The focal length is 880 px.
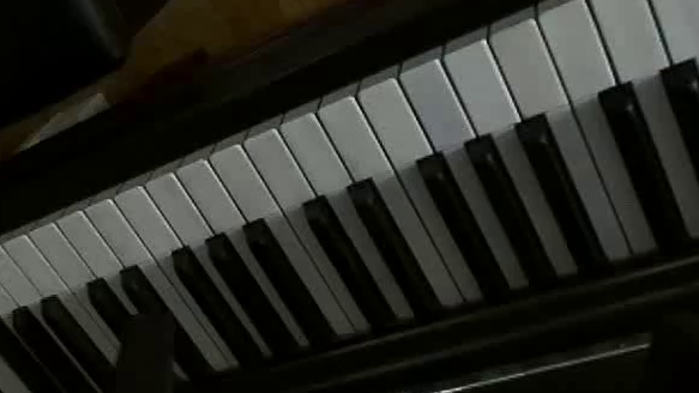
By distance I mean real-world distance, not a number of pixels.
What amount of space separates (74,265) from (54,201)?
0.045 metres

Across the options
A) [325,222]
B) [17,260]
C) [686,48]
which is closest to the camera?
[686,48]

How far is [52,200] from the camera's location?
0.538 metres

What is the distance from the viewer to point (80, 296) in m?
0.565

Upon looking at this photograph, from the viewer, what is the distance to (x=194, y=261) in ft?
1.756

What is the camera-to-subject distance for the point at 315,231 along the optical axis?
1.658 feet

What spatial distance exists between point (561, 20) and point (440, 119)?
0.244ft

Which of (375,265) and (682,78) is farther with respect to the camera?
(375,265)

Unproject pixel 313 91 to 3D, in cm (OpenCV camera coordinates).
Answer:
(-2.0, -5.6, 47.4)

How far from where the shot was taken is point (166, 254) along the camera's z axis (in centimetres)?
53.7

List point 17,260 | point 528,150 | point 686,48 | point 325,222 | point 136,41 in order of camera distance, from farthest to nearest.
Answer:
point 136,41 → point 17,260 → point 325,222 → point 528,150 → point 686,48

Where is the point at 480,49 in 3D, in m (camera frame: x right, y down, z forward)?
(0.059, -0.067, 0.421)

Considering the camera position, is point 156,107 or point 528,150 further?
point 156,107

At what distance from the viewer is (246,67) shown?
0.507 metres

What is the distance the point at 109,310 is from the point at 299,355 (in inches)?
5.04

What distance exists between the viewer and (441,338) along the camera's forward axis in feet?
1.642

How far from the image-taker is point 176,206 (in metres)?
0.516

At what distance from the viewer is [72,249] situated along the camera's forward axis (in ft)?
1.789

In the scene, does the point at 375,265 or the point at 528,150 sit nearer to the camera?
the point at 528,150

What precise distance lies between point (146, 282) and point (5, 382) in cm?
16.6

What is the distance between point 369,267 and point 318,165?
71mm

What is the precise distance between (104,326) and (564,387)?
299 mm

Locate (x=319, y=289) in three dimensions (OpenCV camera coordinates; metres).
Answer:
(-0.019, 0.057, 0.533)
